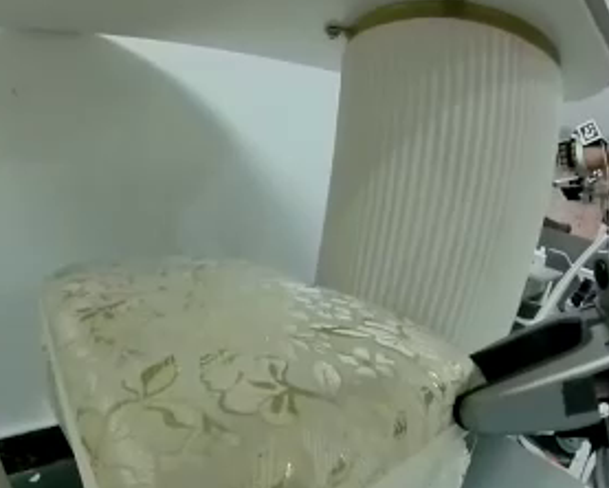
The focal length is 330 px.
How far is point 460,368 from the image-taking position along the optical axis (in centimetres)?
16.5

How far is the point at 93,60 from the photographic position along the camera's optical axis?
450 mm

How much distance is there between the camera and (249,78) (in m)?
0.643

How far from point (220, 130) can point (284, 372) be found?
0.586 metres

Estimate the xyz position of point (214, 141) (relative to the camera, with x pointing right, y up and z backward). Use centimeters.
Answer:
(-16.0, 19.7, -62.5)

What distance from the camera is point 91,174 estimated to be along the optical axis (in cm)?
47.3

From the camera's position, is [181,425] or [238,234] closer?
[181,425]

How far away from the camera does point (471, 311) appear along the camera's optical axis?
1.212 feet

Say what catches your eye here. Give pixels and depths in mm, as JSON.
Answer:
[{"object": "stool cushion", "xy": [238, 396], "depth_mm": 112}]

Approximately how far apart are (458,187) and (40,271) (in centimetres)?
58.3

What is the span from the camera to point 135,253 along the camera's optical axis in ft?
1.786

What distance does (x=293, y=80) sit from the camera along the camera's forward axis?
2.314ft

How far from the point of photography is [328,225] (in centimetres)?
45.8

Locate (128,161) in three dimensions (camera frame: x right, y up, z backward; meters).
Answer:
(-0.280, 0.152, -0.515)

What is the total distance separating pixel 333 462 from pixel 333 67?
0.824m

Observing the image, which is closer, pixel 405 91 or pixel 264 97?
pixel 405 91

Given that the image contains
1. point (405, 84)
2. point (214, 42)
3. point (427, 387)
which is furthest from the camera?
point (214, 42)

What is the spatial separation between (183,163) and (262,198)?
0.189m
